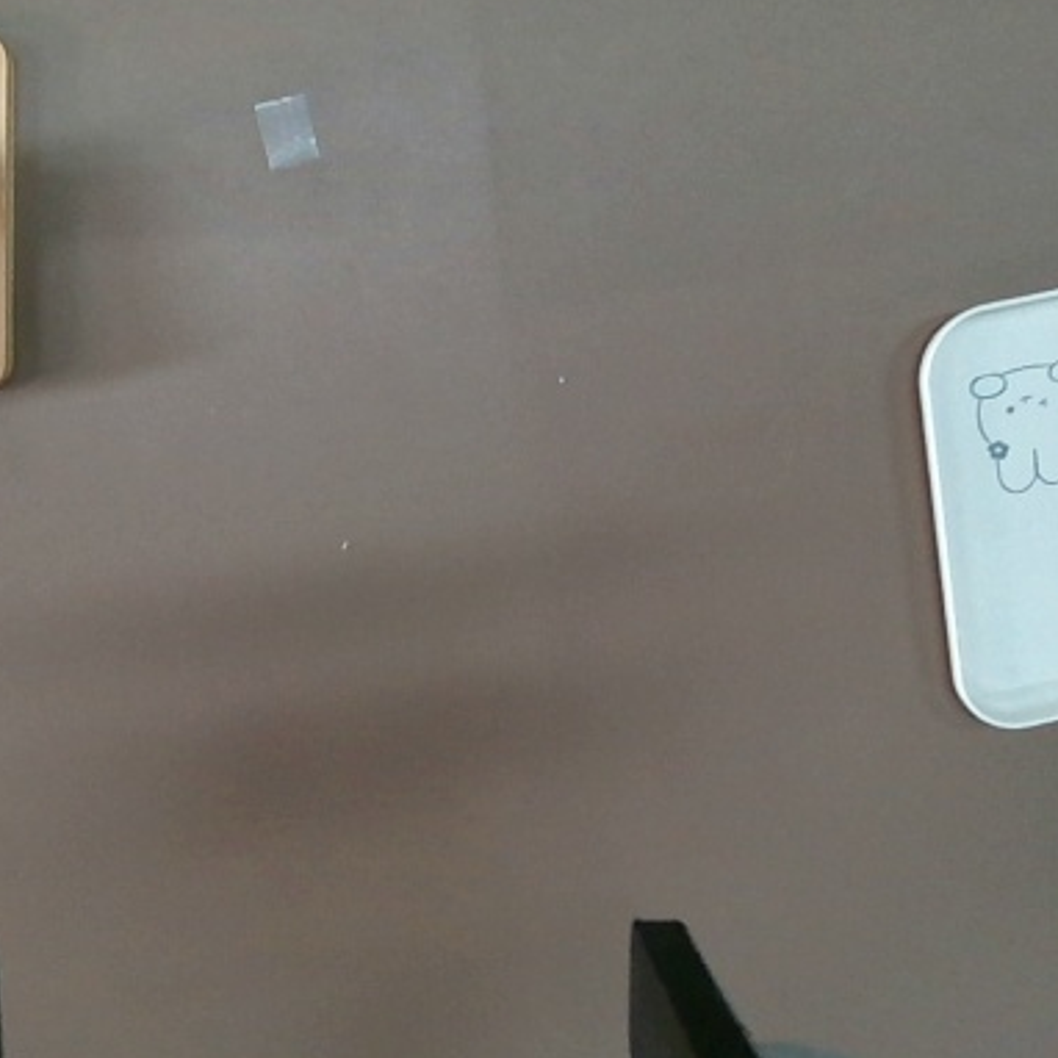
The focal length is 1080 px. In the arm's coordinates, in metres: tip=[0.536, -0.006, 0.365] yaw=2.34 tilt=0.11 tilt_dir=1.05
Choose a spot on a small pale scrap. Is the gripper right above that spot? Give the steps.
Small pale scrap: pixel (283, 117)
Where the gripper would land: (344, 527)
Gap right in the image ≈ -0.024 m
Gap up in the image ≈ 0.193 m
Image right, in the arm's axes = (cos(yaw), sin(yaw)) = (cos(2.34), sin(2.34)) = (-0.696, 0.718)
Image up, in the arm's axes = (-sin(yaw), cos(yaw)) = (-0.718, -0.696)
Move = gap right · image right + gap up · image up = -0.024 · (-0.696, 0.718) + 0.193 · (-0.718, -0.696) = (-0.122, -0.152) m
New position = tip + move = (0.536, -0.006) + (-0.122, -0.152) = (0.414, -0.158) m
Distance to move = √((-0.122)² + (-0.152)²) = 0.195 m
Lined up (within 0.02 m)? 0.195 ≥ 0.02, so no
